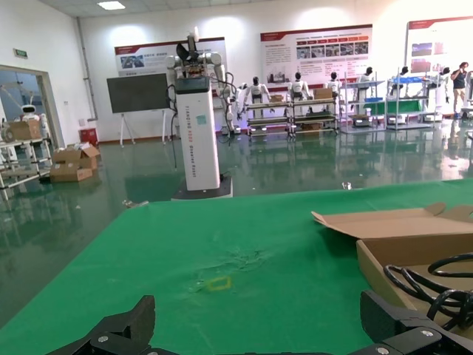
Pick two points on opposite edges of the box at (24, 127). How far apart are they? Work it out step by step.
Physical size ~ 28.6 cm
Endpoints: (24, 121), (26, 139)
Apparent size = sqrt((26 - 24)**2 + (139 - 121)**2) = 18 px
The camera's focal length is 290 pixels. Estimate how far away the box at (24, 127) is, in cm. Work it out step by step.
Distance = focal length * physical size / apparent size = 290 * 28.6 / 18 = 460.8 cm
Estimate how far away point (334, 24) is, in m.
6.31
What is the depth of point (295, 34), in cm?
639.0
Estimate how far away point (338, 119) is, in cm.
609.9
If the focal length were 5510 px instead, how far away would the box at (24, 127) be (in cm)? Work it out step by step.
Distance = focal length * physical size / apparent size = 5510 * 28.6 / 18 = 8754.8 cm
